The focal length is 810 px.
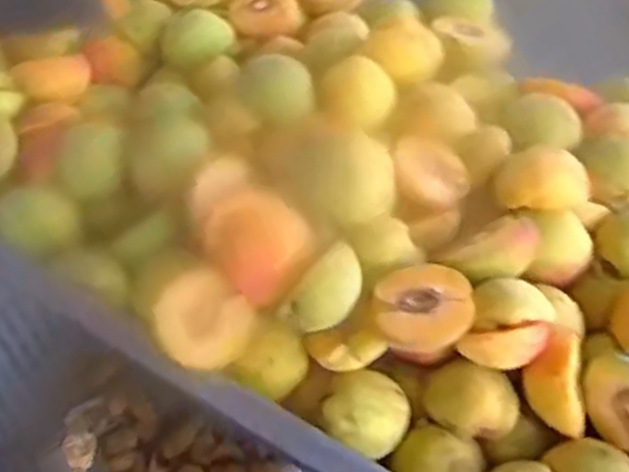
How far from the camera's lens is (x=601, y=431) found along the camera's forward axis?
1.614ft

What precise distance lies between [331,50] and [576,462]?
361 millimetres

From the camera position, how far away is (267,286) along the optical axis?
0.494 meters

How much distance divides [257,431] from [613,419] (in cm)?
21.4

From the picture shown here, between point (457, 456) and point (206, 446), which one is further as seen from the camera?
point (206, 446)

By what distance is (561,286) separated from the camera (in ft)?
1.807

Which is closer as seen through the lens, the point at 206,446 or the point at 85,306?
the point at 85,306

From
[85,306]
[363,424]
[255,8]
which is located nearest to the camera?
[363,424]

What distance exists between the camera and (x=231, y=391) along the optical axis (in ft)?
1.595

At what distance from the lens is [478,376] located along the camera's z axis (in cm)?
49.1

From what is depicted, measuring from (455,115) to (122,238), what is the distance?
0.254 m

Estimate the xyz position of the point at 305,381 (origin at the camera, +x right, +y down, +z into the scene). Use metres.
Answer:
(-0.006, 0.091, 0.501)

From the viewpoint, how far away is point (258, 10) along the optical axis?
2.263 feet

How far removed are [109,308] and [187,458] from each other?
41.9 cm

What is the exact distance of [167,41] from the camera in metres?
0.659

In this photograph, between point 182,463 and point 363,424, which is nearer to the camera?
point 363,424

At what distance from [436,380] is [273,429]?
106 millimetres

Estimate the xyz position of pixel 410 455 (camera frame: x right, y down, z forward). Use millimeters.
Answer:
(58, 132, 486)

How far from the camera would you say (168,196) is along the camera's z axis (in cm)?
53.9

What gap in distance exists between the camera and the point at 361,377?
19.47 inches

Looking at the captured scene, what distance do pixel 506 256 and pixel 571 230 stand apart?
0.065m

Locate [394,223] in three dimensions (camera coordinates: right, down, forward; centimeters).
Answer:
(5.1, -0.8, 52.1)

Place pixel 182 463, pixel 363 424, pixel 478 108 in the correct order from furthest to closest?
1. pixel 182 463
2. pixel 478 108
3. pixel 363 424
